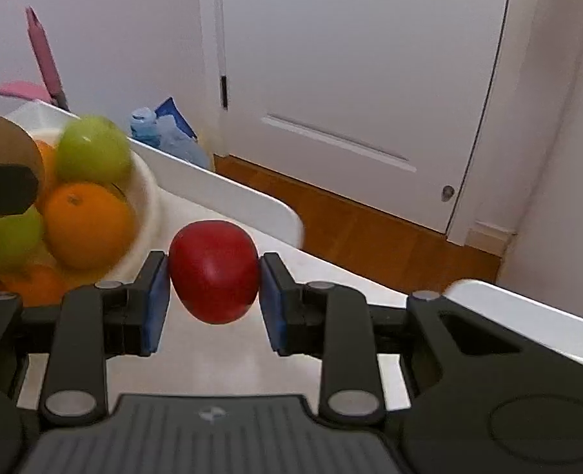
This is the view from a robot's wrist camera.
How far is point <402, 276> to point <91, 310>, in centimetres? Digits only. 124.3
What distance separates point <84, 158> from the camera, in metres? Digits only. 0.287
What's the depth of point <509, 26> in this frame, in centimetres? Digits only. 88.5
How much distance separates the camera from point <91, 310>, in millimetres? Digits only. 83
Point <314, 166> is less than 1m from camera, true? No
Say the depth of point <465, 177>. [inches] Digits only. 47.0
